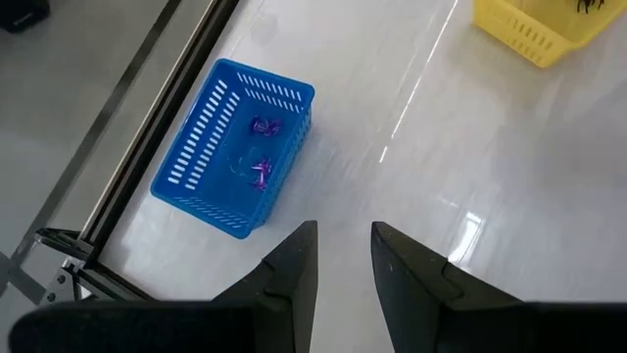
### Quick one: is the gripper right or left of the blue basket located at [206, 176] in the frame?
Right

### Which way across the photo must the blue basket located at [206, 176] be dragged so that it reaches the yellow basket located at [543, 28]? Answer right or left.
Right

### In screen terms, is the blue basket located at [206, 176] up or down from the yellow basket located at [543, 28]?
Down

